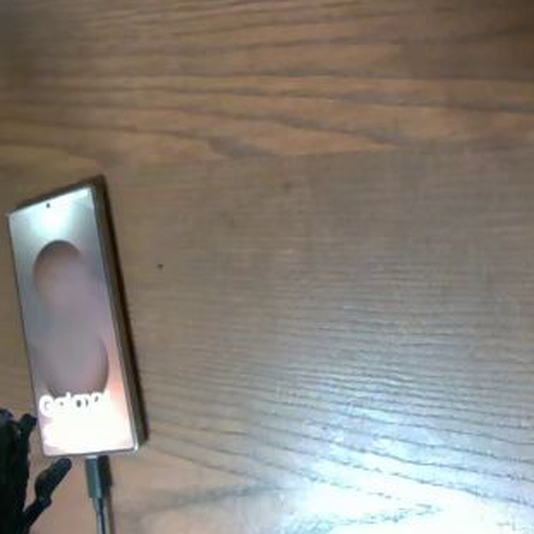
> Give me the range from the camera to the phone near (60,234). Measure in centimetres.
34.8 centimetres
